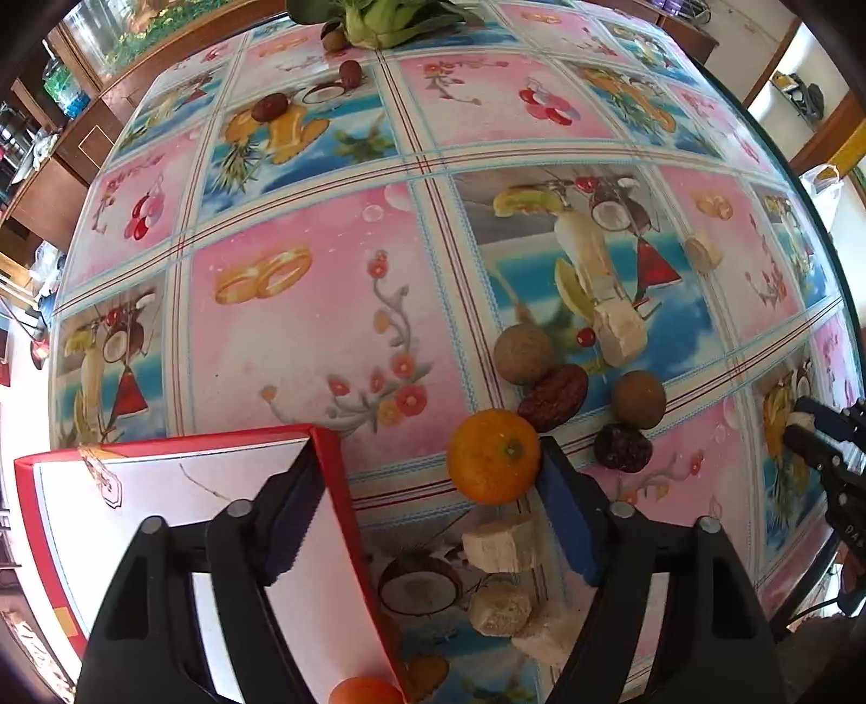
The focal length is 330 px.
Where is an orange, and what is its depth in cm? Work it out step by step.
Position in the image: (494, 450)
Edges: (477, 501), (511, 411)
Size in pixels = √((511 − 477)² + (501 − 411)²) = 96 px
Physical size ≈ 3.1 cm
Distance = focal length × physical size ÷ size in pixels = 330 × 3.1 ÷ 96 = 10.7 cm
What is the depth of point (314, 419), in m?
0.124
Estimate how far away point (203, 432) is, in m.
0.122
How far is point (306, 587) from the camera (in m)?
0.103
